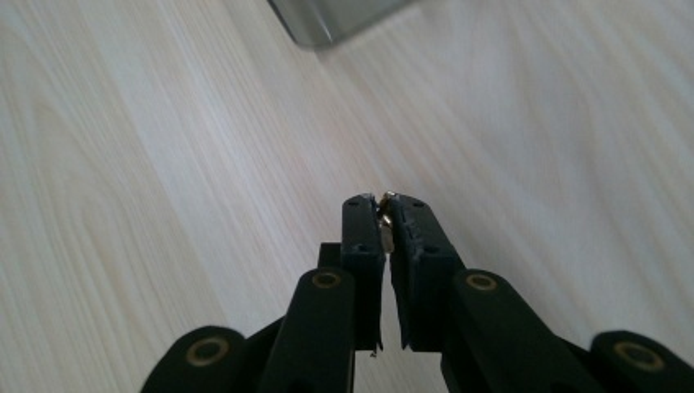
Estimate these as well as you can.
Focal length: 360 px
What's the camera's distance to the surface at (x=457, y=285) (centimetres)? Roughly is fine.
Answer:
7 cm
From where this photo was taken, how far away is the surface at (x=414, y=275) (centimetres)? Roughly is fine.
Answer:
7 cm
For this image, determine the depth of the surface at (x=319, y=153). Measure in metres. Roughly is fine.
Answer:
0.14 m
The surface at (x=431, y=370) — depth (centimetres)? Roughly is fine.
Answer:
13 cm
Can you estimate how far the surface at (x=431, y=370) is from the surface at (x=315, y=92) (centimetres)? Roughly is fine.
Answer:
12 cm
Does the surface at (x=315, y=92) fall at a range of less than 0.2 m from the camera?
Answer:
Yes
